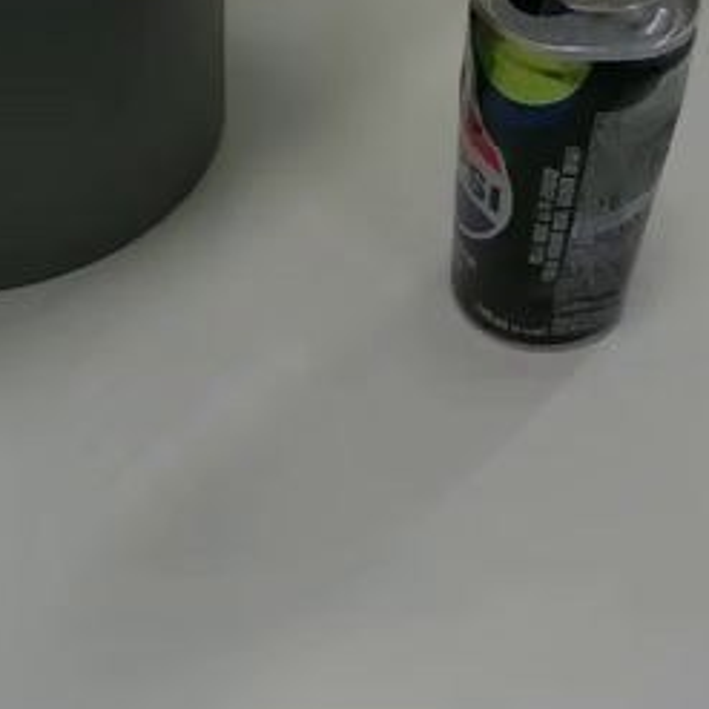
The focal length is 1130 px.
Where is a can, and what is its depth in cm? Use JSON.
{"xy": [575, 78], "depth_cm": 24.7}
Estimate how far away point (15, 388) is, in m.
0.315
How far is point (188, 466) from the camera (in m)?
0.299
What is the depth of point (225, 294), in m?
0.336
